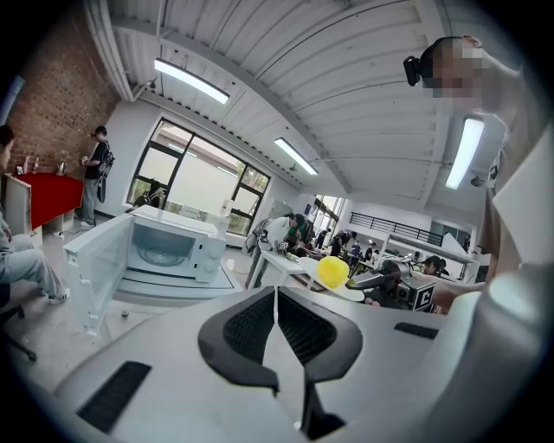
farther target (pixel column 171, row 144, pixel column 331, row 208): pixel column 331, row 208
the microwave @ column 170, row 251-to-pixel column 390, row 209 depth gap (m): 4.4
distance from camera to pixel column 240, row 131 (m): 2.8
estimated depth of pixel column 328, row 188 (m): 4.1
depth reading for pixel column 228, row 221 (m): 3.3
the microwave @ column 170, row 251 / pixel column 240, row 131 distance (m): 3.2
lens-to-pixel column 250, row 215 distance (m): 4.4
